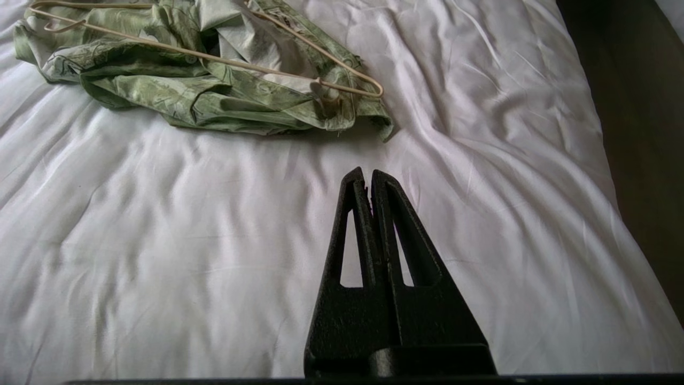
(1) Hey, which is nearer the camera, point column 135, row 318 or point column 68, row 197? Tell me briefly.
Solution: It looks like point column 135, row 318 is nearer.
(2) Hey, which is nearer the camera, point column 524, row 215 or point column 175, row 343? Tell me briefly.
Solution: It looks like point column 175, row 343 is nearer.
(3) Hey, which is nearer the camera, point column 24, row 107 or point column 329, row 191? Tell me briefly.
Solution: It looks like point column 329, row 191 is nearer.
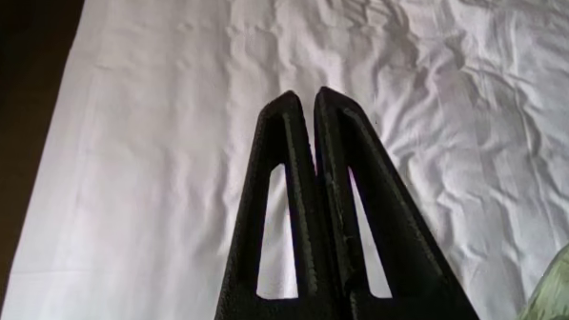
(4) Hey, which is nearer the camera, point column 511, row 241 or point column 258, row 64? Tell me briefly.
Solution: It looks like point column 511, row 241 is nearer.
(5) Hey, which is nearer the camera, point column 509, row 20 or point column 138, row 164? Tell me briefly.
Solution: It looks like point column 138, row 164 is nearer.
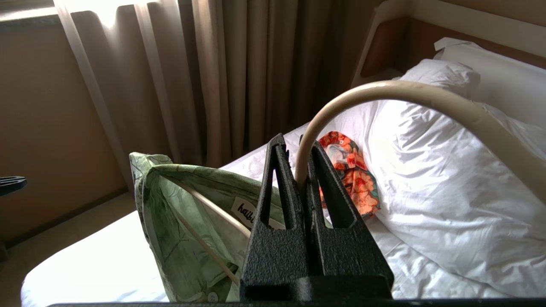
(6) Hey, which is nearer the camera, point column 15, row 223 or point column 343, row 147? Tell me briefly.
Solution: It looks like point column 343, row 147 is nearer.
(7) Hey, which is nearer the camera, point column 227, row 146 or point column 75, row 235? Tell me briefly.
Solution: It looks like point column 75, row 235 is nearer.
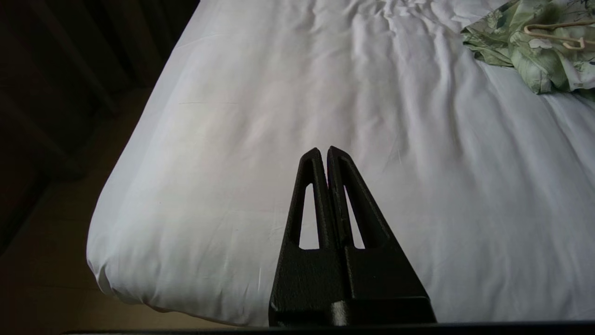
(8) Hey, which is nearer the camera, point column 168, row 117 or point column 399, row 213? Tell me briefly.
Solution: It looks like point column 399, row 213 is nearer.
